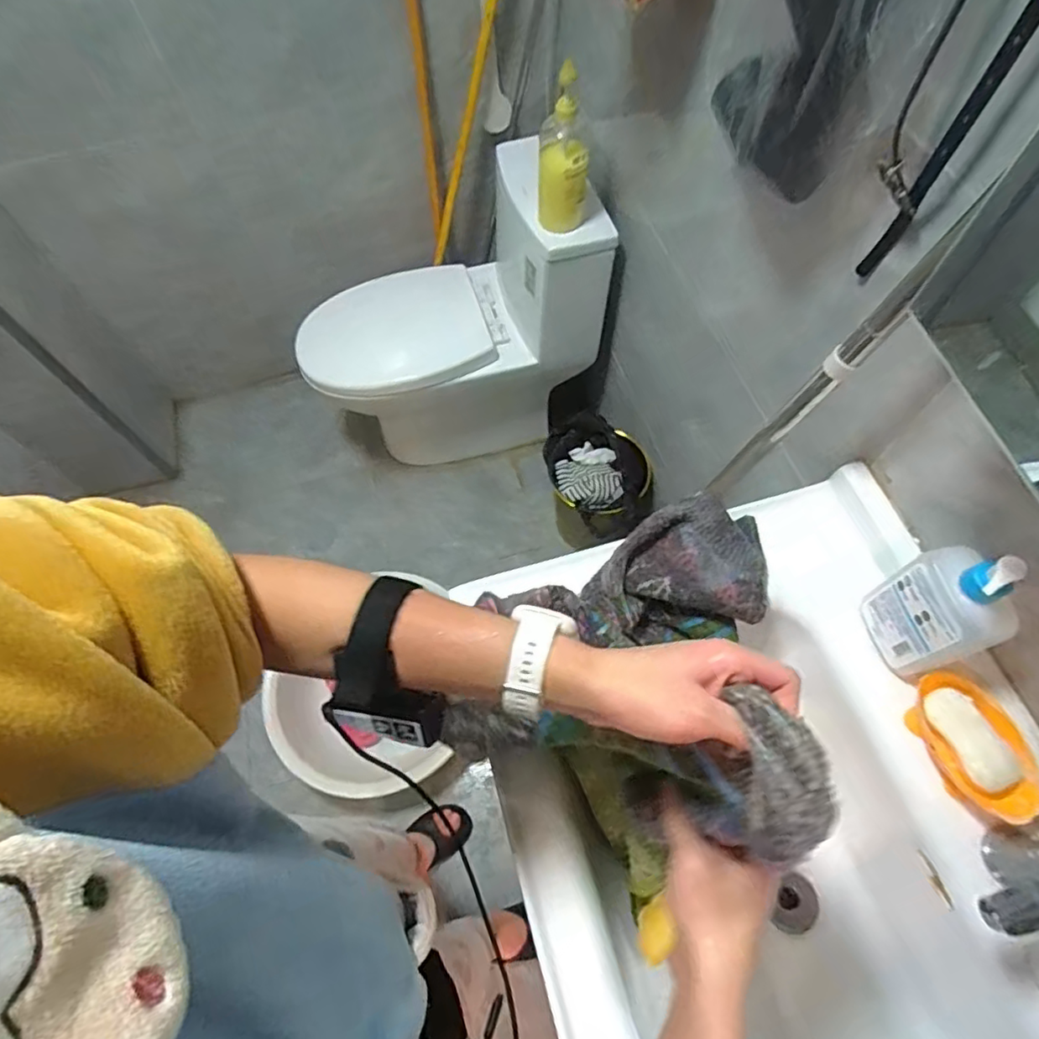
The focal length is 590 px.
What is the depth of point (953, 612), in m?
0.525
